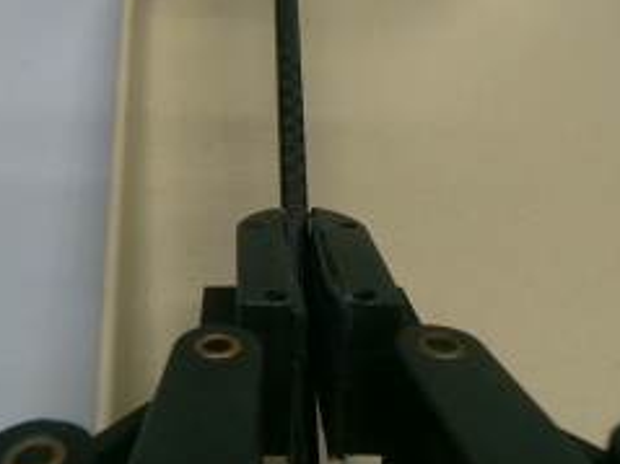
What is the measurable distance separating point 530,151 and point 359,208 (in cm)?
5.8

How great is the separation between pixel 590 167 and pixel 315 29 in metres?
0.089

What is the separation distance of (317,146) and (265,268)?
2.91 inches

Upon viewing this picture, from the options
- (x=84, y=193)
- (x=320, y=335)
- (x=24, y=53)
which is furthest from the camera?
(x=24, y=53)

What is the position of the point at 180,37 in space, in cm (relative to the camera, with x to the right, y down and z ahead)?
(-3.8, -5.7, 16.2)

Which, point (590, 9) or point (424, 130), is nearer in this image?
point (424, 130)

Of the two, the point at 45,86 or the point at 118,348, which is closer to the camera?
the point at 118,348

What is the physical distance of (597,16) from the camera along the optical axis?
0.702 feet

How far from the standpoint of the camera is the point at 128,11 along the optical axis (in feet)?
0.479

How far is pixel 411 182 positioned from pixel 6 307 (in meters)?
0.102

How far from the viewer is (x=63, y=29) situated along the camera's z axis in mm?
157

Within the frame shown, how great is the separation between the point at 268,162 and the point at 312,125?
0.019 m

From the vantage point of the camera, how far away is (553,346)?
135 millimetres

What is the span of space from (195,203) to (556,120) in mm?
113

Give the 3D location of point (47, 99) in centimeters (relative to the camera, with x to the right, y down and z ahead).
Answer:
(-7.0, -3.5, 14.2)

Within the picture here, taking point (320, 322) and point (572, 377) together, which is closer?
point (320, 322)

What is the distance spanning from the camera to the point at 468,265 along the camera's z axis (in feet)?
0.463

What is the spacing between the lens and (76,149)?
13.5 cm

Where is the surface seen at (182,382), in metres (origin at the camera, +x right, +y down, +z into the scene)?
(-0.014, 0.017, 0.061)

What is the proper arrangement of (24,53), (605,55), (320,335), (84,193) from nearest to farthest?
(320,335), (84,193), (24,53), (605,55)

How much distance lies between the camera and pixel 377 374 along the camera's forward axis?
0.076 m

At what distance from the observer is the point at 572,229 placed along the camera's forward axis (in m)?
0.155

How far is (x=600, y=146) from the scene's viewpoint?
0.574ft
